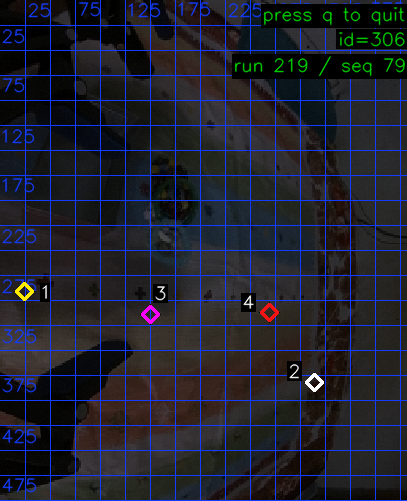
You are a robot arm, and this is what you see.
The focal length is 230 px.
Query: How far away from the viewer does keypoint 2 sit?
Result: 60.6 cm or so.
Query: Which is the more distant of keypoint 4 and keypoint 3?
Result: Keypoint 4 lies farther out.
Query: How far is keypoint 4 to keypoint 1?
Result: 43.5 cm or so.
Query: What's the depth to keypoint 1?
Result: Looks like 17.1 cm.
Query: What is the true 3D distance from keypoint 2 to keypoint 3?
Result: The distance is about 66.5 cm.
